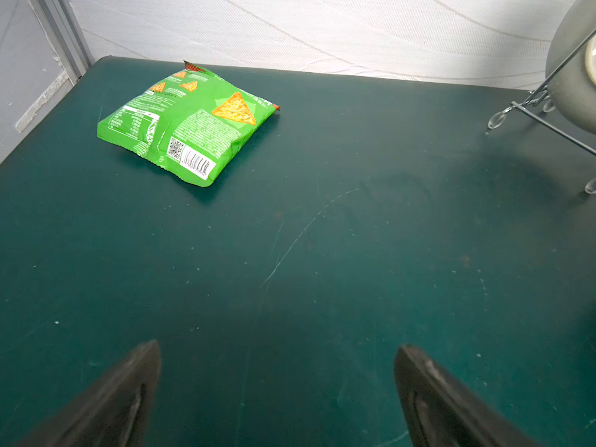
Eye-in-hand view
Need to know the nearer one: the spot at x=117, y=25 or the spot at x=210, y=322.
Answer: From the camera's viewpoint, the closer of the spot at x=117, y=25 and the spot at x=210, y=322 is the spot at x=210, y=322.
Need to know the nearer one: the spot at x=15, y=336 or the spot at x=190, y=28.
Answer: From the camera's viewpoint, the closer of the spot at x=15, y=336 and the spot at x=190, y=28 is the spot at x=15, y=336.
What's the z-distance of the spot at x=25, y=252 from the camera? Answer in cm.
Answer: The image puts the spot at x=25, y=252 at a depth of 16.2 centimeters.
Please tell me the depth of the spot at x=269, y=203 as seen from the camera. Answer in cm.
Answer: The camera depth at the spot at x=269, y=203 is 21.4 centimeters.
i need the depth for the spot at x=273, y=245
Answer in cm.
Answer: In camera coordinates, the spot at x=273, y=245 has a depth of 19.2 centimeters.
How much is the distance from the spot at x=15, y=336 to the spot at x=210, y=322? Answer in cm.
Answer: distance from the spot at x=15, y=336 to the spot at x=210, y=322 is roughly 11.2 centimeters
